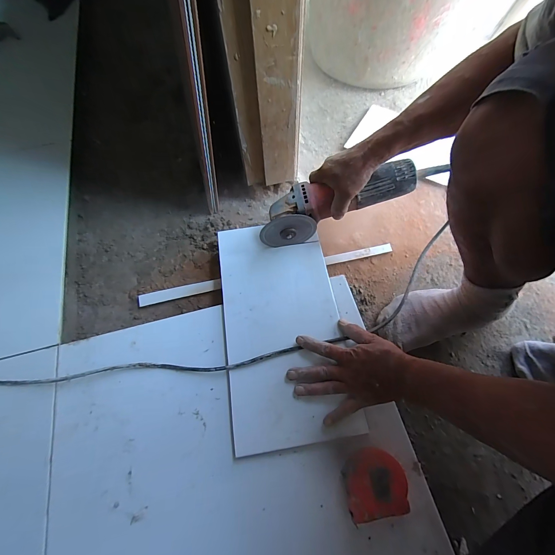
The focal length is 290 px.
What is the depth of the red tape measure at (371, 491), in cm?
37.2
